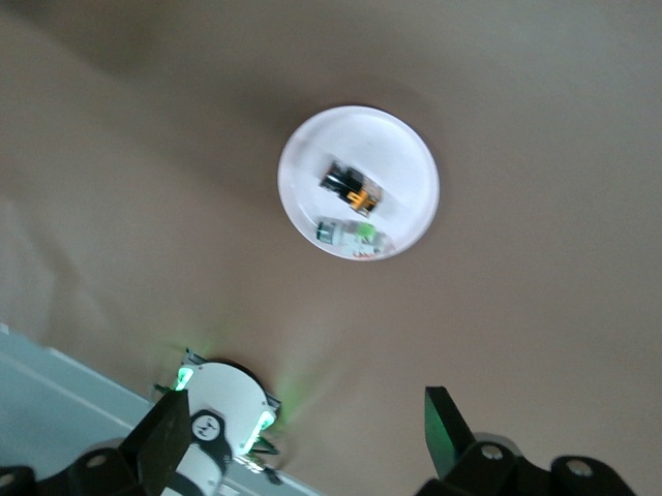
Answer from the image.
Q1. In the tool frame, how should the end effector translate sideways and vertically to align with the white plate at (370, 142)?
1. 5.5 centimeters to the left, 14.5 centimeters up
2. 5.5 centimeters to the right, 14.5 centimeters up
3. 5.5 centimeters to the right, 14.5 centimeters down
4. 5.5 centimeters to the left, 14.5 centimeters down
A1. 2. 5.5 centimeters to the right, 14.5 centimeters up

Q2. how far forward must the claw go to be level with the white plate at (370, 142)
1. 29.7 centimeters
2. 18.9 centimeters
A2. 1. 29.7 centimeters

